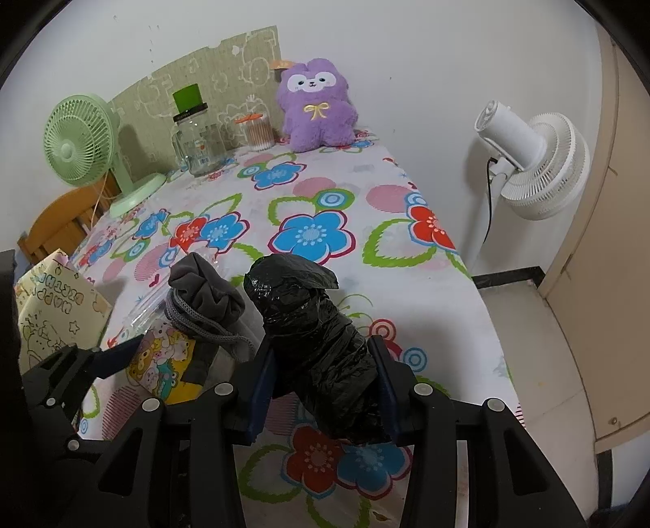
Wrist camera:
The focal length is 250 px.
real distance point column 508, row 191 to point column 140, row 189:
32.5 in
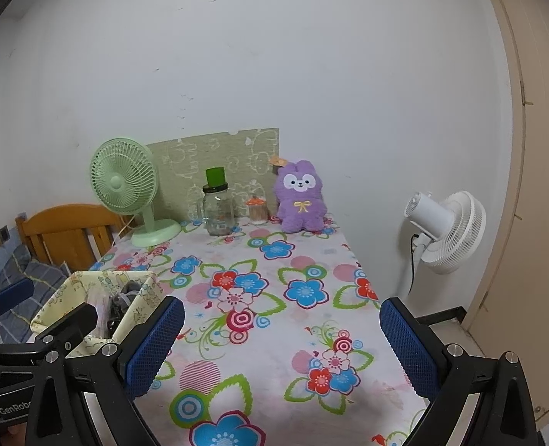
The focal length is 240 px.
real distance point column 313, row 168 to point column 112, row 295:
24.5 in
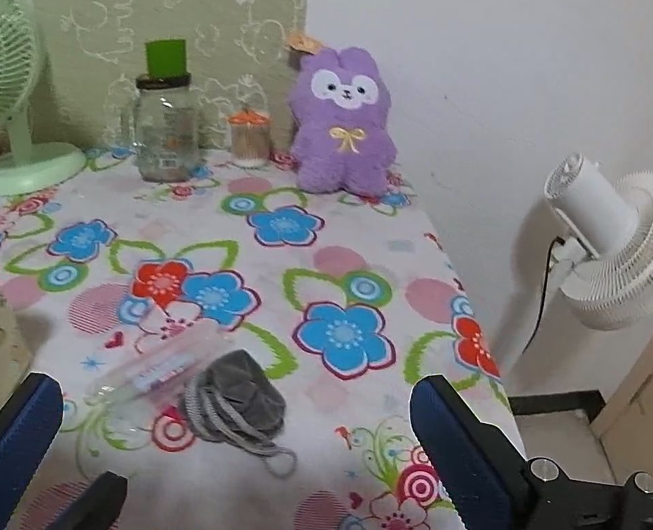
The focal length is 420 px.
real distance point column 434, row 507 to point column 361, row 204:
14.6 in
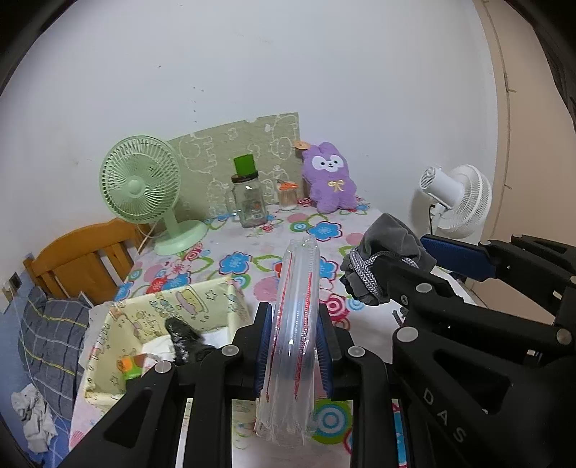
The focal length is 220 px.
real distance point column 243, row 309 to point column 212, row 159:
20.1 in
